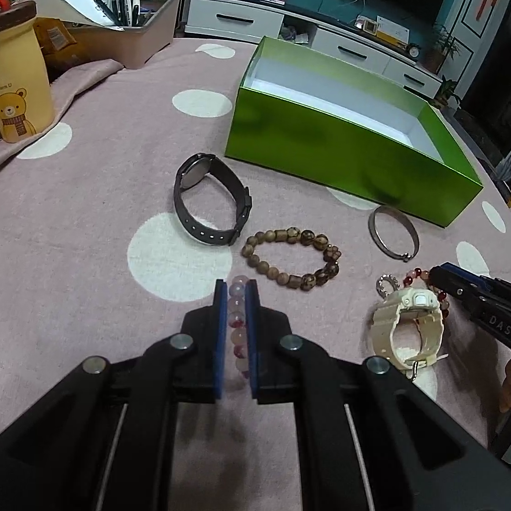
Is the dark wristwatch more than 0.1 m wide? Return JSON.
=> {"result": false}
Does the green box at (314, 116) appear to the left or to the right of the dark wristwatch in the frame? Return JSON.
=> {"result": "right"}
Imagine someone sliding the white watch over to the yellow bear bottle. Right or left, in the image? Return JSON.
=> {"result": "left"}
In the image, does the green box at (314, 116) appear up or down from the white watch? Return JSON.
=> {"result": "up"}
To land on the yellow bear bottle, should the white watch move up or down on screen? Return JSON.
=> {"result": "up"}
